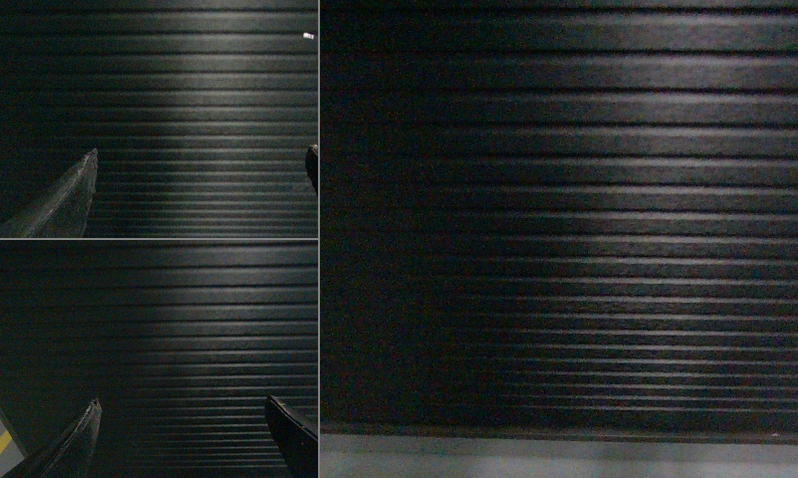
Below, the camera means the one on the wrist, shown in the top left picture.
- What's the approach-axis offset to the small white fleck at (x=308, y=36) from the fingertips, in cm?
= 19.8
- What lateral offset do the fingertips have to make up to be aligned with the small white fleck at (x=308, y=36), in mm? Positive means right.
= 132
